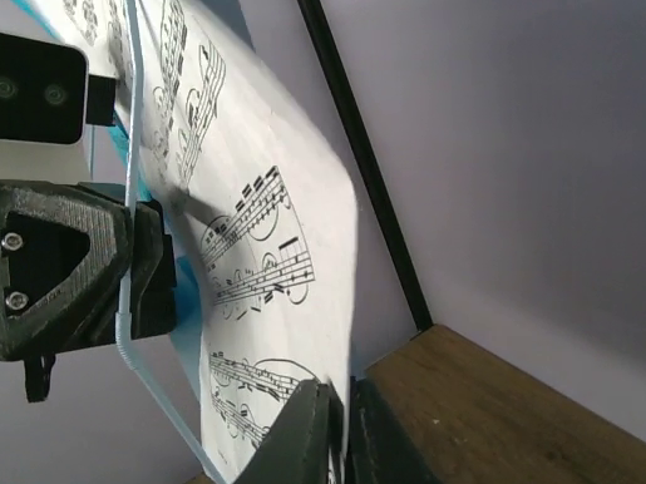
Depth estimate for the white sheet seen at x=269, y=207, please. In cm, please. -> ~11.7 cm
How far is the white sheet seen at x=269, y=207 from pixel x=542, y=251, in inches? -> ~23.3 in
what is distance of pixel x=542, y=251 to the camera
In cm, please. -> ~62.8 cm
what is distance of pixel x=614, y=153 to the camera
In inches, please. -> ~18.4 in
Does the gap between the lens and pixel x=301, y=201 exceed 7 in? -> Nope
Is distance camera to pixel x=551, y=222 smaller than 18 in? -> Nope
